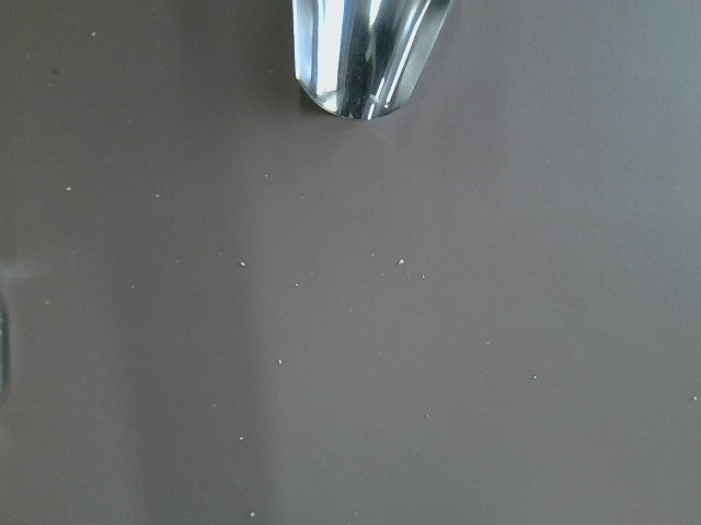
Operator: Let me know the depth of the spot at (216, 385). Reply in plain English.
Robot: Its depth is about 340 millimeters.
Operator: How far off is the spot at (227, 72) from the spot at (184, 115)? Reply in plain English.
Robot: I'd say 38 millimeters.
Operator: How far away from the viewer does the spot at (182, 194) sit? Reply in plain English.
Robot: 324 millimeters.
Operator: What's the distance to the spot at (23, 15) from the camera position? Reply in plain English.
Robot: Somewhere near 307 millimeters.
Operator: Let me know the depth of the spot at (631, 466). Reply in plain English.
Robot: Estimated at 357 millimeters.
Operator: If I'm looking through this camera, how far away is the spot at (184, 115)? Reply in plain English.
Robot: Roughly 318 millimeters from the viewpoint.
